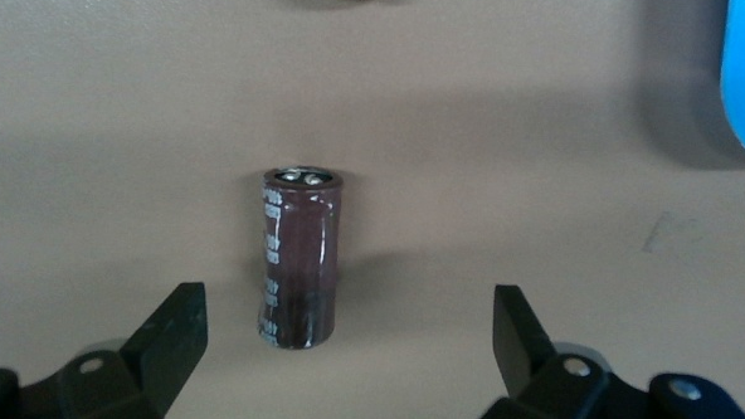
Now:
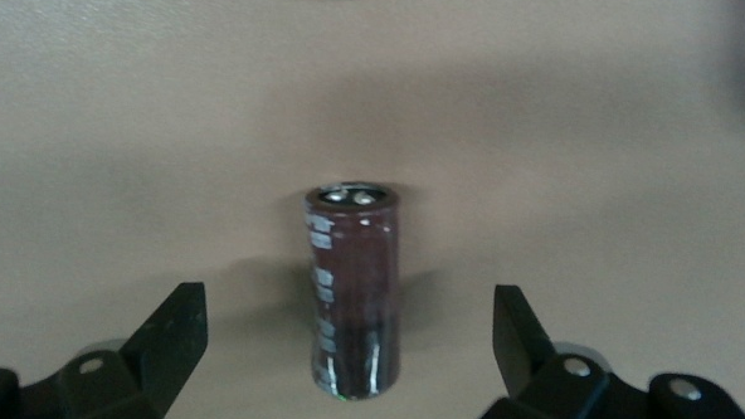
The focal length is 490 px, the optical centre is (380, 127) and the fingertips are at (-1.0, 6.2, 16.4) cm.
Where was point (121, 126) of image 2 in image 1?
[111, 102]
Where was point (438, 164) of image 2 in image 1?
[381, 157]
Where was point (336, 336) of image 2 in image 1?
[279, 293]
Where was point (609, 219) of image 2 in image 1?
[527, 219]
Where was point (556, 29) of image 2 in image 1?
[490, 52]
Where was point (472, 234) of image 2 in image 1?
[407, 221]
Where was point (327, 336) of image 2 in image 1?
[272, 293]
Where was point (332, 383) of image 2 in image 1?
[273, 333]
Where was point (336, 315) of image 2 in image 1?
[281, 275]
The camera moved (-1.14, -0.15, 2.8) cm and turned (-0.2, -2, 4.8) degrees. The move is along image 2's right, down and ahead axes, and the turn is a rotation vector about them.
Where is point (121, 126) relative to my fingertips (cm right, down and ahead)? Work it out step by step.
In image 1: (111, 102)
Lens distortion: small, but the parallax is too slight for a reliable depth
Depth by eye ≈ 15.6 cm
Right of the camera = (x - centre x) × depth / focal length = (121 - 380) × 15.6 / 490 = -8.2 cm
Down from the camera = (y - centre y) × depth / focal length = (126 - 127) × 15.6 / 490 = 0.0 cm
Offset = (right, down, depth) - fingertips = (-8.2, 0.0, 15.6) - (-1.0, 6.2, 16.4) = (-7.2, -6.2, -0.8) cm
Would closing now pinch that exact spot? no
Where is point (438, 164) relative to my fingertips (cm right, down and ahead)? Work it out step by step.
In image 1: (381, 157)
Lens distortion: small
With the camera's turn undone = (381, 157) rotated by (0.2, 2, -4.8) degrees = (401, 154)
Shift in x = 401 - 438 = -37 px
Pixels from centre = 401 - 380 = 21 px
Depth = (focal length × move right - pixels from centre × move ahead) / shift = (490 × (-1.14) - 21 × 2.8) / (-37) = (-558.6 - 58.8) / (-37) = -617.4 / (-37) = 16.7 cm
Right of the camera = (x - centre x) × depth / focal length = (438 - 380) × 16.7 / 490 = 2.0 cm
Down from the camera = (y - centre y) × depth / focal length = (164 - 127) × 16.7 / 490 = 1.3 cm
Offset = (right, down, depth) - fingertips = (2.0, 1.3, 16.7) - (-1.0, 6.2, 16.4) = (3.0, -4.9, 0.3) cm
Would closing now pinch that exact spot? no
